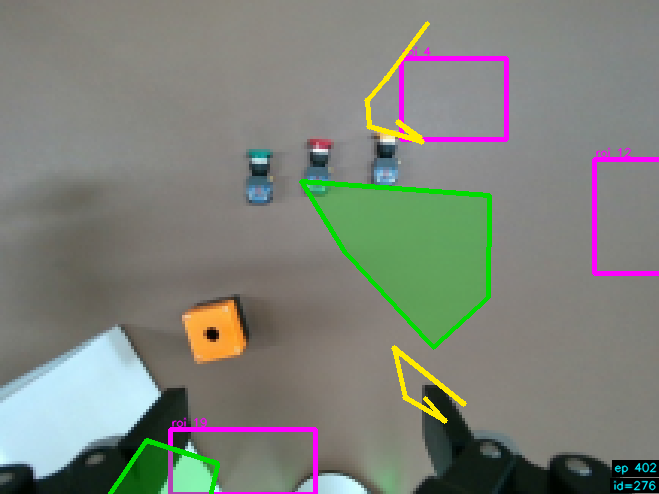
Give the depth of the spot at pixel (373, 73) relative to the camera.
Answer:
Around 584 millimeters
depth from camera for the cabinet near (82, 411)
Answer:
Around 509 millimeters
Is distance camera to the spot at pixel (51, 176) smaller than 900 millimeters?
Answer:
Yes
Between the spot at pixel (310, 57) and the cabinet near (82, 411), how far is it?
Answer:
Around 576 millimeters
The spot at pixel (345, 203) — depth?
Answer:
Around 618 millimeters
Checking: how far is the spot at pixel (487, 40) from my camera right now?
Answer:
Around 570 millimeters
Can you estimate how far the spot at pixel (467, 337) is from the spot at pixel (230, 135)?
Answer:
Around 494 millimeters
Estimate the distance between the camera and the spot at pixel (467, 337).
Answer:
Around 646 millimeters
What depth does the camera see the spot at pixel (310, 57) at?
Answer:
Around 583 millimeters
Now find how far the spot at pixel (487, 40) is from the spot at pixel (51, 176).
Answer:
Around 696 millimeters
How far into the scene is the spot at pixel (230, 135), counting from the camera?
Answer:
Around 607 millimeters
